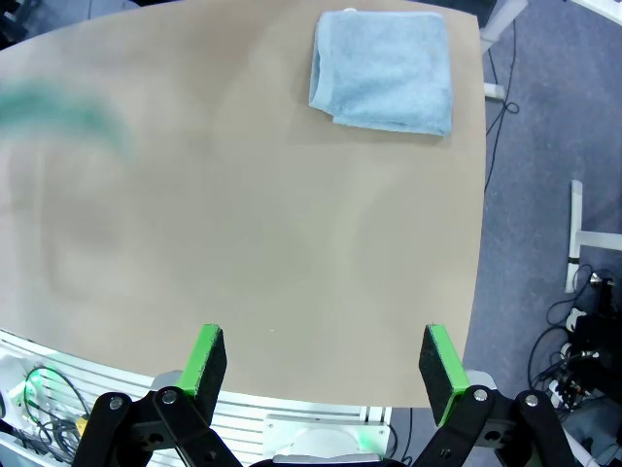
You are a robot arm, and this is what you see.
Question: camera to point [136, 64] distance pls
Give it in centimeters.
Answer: 45.6 centimeters from the camera.

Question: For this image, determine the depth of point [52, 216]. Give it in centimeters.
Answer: That's 47.7 centimeters.

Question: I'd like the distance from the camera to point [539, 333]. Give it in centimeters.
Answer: It's roughly 131.8 centimeters from the lens.

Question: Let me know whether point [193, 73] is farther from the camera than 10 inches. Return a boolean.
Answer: true

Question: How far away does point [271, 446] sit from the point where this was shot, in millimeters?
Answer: Depth: 612 millimeters.

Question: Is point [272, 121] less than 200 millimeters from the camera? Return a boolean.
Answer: false

